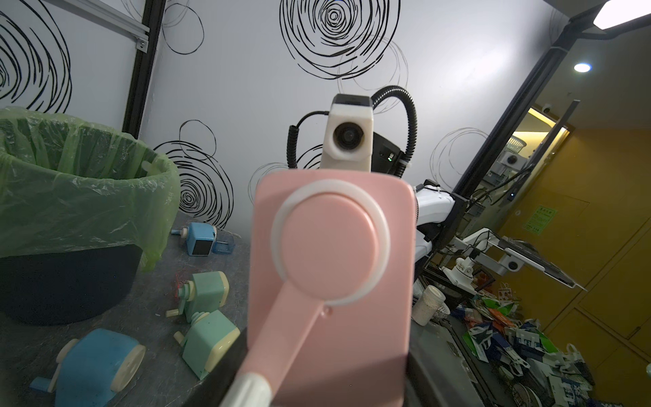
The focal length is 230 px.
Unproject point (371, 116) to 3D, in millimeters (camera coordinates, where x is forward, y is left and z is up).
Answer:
(156, -33, 57)

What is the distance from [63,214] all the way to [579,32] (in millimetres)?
1076

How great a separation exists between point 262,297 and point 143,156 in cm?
48.2

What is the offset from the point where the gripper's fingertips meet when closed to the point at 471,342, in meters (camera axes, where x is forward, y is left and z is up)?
(2.173, -1.484, -1.230)

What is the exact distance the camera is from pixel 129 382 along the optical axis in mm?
322

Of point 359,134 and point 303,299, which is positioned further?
point 359,134

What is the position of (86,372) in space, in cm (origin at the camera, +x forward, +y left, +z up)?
(26.4, 27.7, -18.2)

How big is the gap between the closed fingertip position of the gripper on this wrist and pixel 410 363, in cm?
3.6

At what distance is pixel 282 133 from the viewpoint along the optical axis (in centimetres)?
70.7

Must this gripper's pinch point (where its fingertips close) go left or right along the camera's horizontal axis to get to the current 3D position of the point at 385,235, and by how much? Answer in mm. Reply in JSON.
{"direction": "right", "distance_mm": 18}

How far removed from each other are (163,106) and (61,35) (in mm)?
239

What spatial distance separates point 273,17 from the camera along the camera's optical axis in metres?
0.62

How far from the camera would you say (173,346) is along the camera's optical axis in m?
0.40

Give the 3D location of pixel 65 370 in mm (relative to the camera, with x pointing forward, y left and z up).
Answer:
(261, 298, -178)

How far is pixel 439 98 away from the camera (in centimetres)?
66.4

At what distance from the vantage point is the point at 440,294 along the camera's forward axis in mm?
790

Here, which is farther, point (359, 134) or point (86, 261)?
point (86, 261)

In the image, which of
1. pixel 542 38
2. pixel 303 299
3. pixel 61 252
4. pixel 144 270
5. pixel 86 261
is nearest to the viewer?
pixel 303 299

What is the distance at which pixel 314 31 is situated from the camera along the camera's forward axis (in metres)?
0.63

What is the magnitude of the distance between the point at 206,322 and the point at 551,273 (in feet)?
2.37

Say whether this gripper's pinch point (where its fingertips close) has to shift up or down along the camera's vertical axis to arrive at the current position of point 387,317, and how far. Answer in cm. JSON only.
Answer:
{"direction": "up", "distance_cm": 1.7}

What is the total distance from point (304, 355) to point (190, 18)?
0.85 m

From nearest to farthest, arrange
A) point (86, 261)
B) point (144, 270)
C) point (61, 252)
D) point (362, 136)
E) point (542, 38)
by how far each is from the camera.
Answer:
point (362, 136)
point (61, 252)
point (86, 261)
point (144, 270)
point (542, 38)

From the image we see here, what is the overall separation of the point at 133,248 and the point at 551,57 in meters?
1.03

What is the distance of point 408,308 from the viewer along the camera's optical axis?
73 mm

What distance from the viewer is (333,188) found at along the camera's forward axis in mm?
68

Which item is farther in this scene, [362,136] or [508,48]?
[508,48]
